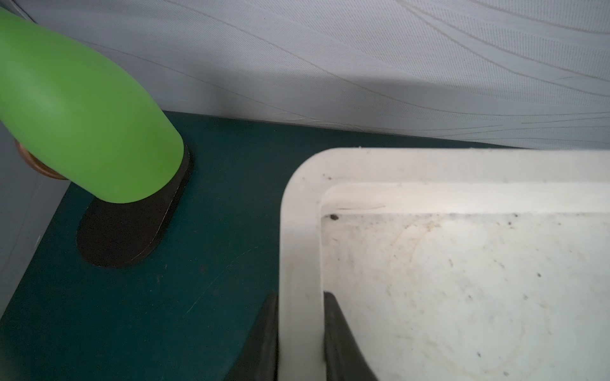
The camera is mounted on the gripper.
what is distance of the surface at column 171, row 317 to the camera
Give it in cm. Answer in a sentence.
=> In this image, the depth of the surface at column 171, row 317 is roughly 29.9cm.
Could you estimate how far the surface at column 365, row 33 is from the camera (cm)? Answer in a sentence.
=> The surface at column 365, row 33 sits 28.2cm from the camera.
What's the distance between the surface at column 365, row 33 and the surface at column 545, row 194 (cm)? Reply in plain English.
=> Straight-line distance, the surface at column 365, row 33 to the surface at column 545, row 194: 26.6cm.
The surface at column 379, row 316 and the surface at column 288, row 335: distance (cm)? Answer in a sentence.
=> The actual distance between the surface at column 379, row 316 and the surface at column 288, row 335 is close to 5.0cm.
